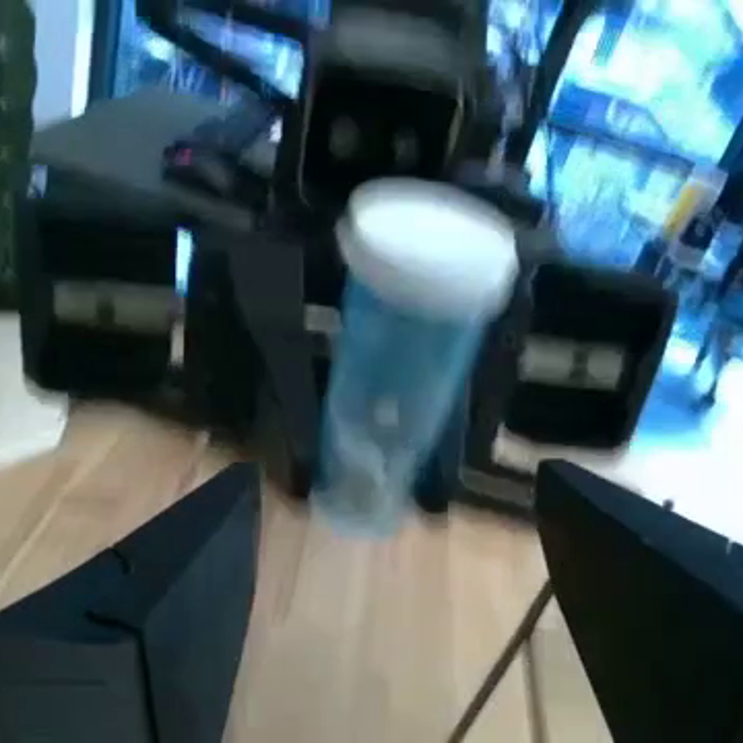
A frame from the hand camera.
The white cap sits 1.5 inches from the gripper's fingertips.
